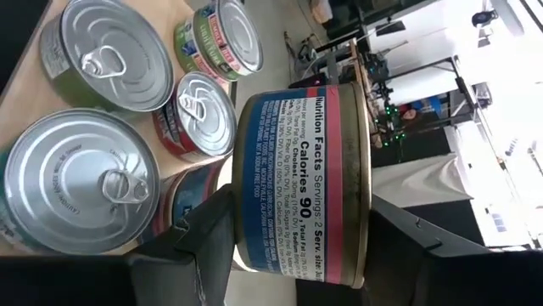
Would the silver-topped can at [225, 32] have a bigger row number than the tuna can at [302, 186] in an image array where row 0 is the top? No
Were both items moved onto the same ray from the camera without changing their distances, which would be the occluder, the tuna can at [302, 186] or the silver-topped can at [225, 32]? The tuna can
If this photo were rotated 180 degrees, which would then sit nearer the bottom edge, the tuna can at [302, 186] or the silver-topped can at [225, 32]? The silver-topped can
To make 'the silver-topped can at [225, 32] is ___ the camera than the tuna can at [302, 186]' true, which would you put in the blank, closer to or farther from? Farther from
